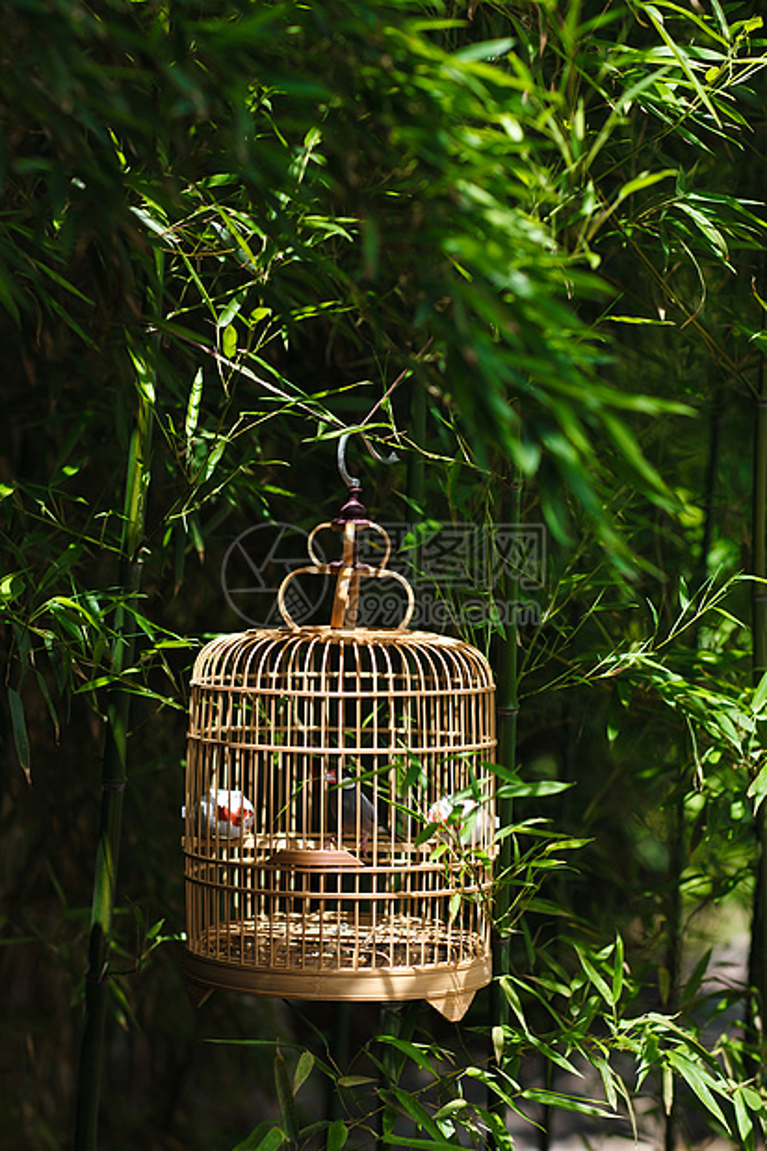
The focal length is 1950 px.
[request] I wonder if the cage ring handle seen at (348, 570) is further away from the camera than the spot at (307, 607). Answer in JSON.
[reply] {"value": false}
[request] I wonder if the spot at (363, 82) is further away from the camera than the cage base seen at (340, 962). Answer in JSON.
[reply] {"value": false}
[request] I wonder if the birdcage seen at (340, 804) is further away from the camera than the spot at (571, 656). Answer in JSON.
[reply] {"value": false}
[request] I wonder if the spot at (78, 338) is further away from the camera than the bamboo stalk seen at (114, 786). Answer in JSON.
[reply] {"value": true}
